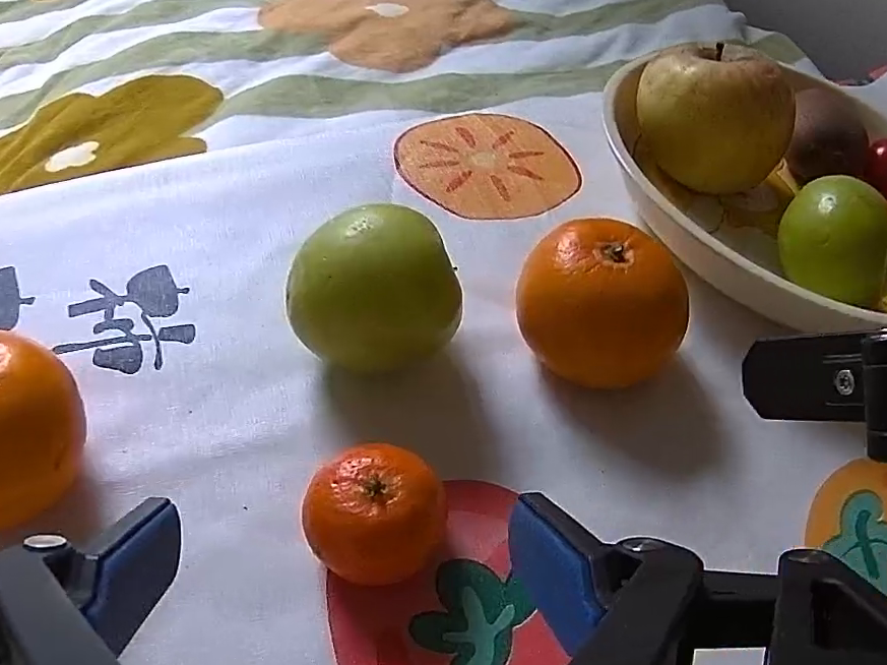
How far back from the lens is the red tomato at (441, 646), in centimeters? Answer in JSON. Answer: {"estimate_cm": 18.8}
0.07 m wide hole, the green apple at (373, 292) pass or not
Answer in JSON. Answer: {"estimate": true}
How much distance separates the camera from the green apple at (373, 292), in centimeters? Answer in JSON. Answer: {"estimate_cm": 22.1}
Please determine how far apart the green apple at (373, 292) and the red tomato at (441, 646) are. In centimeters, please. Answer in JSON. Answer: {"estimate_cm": 10.2}
